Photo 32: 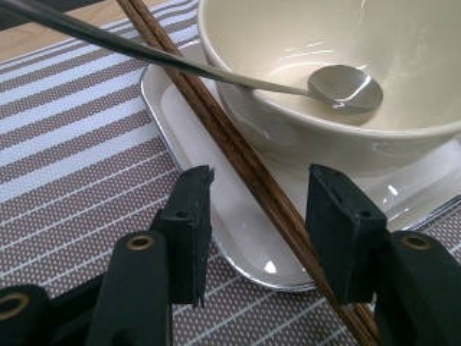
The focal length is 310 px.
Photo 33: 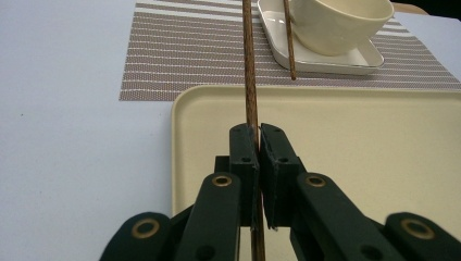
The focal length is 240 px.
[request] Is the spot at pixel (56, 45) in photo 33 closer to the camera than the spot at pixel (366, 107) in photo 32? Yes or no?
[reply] no
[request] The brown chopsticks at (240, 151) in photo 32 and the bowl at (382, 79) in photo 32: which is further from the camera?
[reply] the bowl
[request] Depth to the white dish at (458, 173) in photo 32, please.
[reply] 6.2 inches
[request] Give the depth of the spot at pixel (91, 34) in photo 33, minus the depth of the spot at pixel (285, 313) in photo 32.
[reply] 5.1 inches
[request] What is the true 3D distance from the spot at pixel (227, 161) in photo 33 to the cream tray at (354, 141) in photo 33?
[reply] 7.2 inches
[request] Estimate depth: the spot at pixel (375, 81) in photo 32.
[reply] 6.7 inches
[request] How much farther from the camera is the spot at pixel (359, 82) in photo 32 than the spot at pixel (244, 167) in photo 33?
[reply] 3.7 inches
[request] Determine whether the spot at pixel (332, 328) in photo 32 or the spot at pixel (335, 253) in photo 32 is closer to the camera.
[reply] the spot at pixel (335, 253) in photo 32
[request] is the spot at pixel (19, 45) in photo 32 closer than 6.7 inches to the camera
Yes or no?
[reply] no
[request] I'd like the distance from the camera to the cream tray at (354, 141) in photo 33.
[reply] 8.9 inches
